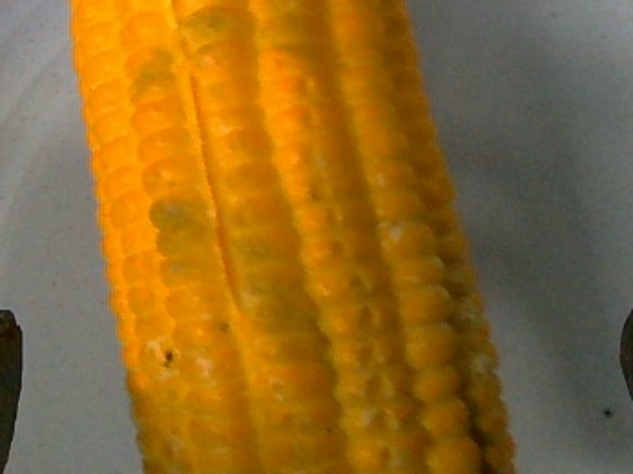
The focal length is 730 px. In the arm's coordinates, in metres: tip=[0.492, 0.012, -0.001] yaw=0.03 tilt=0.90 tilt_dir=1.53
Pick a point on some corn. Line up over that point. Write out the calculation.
Corn: pixel (325, 443)
Going straight down, the gripper lands at: (316, 327)
Error right in the image ≈ -0.001 m
Error up in the image ≈ -0.015 m
Image right, in the arm's axes = (cos(yaw), sin(yaw)) = (cos(0.03), sin(0.03)) = (1.000, 0.030)
Image up, in the arm's axes = (-sin(yaw), cos(yaw)) = (-0.030, 1.000)
Move = error right × image right + error up × image up = -0.001 × (1.000, 0.030) + (-0.015) × (-0.030, 1.000) = (-0.001, -0.015) m
Target = tip + move = (0.492, 0.012) + (-0.001, -0.015) = (0.491, -0.003) m
Distance to move = √((-0.001)² + (-0.015)²) = 0.015 m
Already lined up (within 0.02 m)? 0.015 < 0.02, so yes
